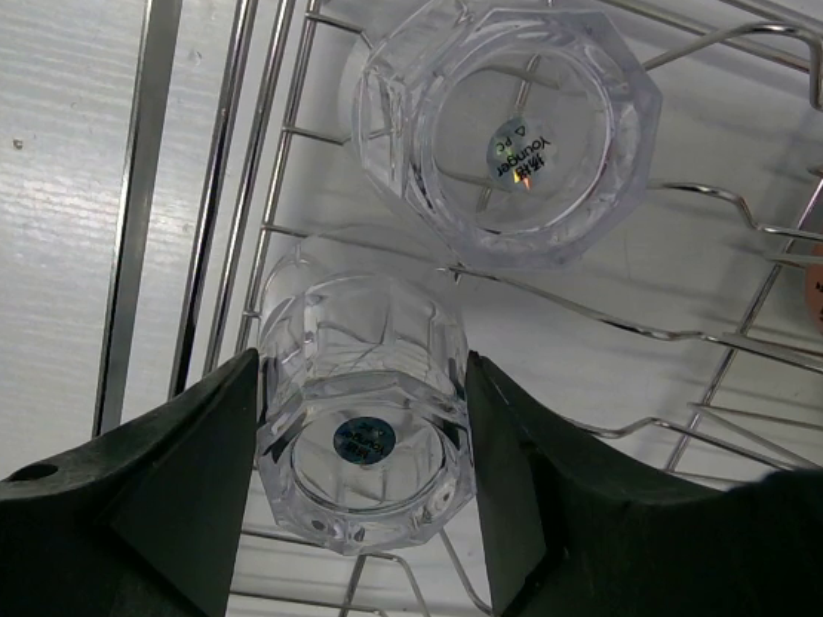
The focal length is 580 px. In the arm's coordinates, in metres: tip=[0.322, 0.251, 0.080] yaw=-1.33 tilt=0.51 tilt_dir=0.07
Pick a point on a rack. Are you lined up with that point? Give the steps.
Rack: at (779, 21)
Going straight down, the gripper lands at: (363, 368)
Error right in the picture ≈ 0.144 m
Error up in the picture ≈ 0.086 m
Picture right, in the arm's axes = (cos(yaw), sin(yaw)) = (cos(-1.33), sin(-1.33)) = (0.238, -0.971)
Picture up, in the arm's axes = (-sin(yaw), cos(yaw)) = (0.971, 0.238)
Move = error right · picture right + error up · picture up = 0.144 · (0.238, -0.971) + 0.086 · (0.971, 0.238) = (0.118, -0.119) m
Target = tip + move = (0.322, 0.251) + (0.118, -0.119) = (0.440, 0.132) m
Distance to move = √(0.118² + (-0.119)²) = 0.168 m
Lined up (within 0.02 m)? 0.168 ≥ 0.02, so no
